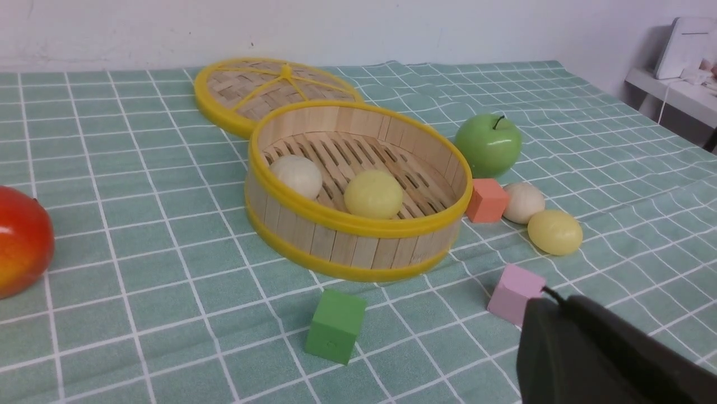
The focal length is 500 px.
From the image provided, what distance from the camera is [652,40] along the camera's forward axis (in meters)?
1.223

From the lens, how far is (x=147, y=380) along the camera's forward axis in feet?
1.044

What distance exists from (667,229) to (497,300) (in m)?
0.328

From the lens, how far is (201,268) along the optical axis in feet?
1.323

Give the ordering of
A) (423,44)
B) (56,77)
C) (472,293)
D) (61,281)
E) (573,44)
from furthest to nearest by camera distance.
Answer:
(573,44) > (423,44) > (56,77) > (472,293) > (61,281)

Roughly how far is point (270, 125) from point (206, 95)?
0.153 metres

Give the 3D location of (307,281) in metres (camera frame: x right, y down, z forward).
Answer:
(-0.044, 0.061, 0.417)

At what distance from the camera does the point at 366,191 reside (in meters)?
0.443

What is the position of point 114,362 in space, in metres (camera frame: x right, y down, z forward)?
(-0.157, 0.098, 0.323)

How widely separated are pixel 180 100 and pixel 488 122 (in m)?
0.372

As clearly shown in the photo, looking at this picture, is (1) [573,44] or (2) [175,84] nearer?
(2) [175,84]

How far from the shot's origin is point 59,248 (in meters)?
0.388

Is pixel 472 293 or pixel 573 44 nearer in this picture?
pixel 472 293

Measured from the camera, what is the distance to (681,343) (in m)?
0.451

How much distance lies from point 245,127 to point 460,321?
32.2cm

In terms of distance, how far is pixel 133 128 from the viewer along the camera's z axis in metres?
0.550

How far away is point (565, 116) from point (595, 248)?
38.2 centimetres

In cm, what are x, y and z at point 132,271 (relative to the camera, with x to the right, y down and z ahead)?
(-17.4, 4.8, 38.6)

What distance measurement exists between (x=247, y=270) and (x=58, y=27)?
1.386 feet

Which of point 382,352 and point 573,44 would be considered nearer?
point 382,352

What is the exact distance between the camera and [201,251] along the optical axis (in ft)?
1.371

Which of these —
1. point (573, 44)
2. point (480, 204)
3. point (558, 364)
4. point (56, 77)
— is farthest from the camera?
point (573, 44)

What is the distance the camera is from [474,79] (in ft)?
2.996
